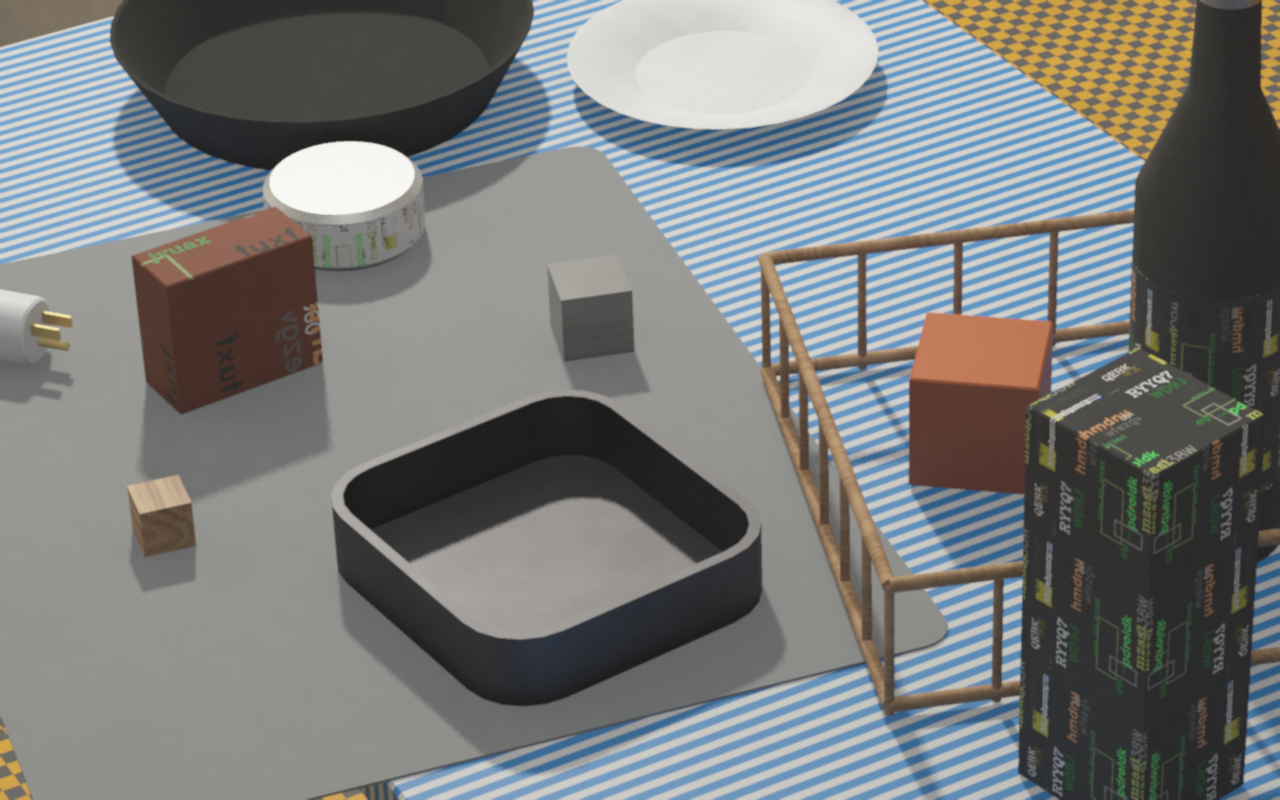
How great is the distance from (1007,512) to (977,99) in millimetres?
409

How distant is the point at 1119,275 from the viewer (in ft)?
7.06

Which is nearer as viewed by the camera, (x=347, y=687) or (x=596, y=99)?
(x=347, y=687)

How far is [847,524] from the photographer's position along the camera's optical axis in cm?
189.6

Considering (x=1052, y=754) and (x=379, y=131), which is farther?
(x=379, y=131)

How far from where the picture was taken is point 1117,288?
2.14 meters

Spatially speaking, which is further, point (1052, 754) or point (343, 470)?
point (343, 470)

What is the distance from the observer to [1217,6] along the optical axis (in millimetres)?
1788

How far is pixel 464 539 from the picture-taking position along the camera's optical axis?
6.431 ft

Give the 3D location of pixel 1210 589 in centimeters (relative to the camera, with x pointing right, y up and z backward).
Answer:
(23.7, -7.9, -171.2)

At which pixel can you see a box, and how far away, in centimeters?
(227, 309), 205.1 centimeters

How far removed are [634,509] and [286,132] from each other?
376 mm

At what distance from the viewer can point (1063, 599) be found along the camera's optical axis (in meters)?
1.73

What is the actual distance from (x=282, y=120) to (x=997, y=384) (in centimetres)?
47.9

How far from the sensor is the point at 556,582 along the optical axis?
6.326 ft

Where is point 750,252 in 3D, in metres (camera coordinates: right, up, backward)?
(0.059, 0.078, -2.183)

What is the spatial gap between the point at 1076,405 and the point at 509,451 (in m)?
0.39

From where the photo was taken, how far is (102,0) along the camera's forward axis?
11.396 feet
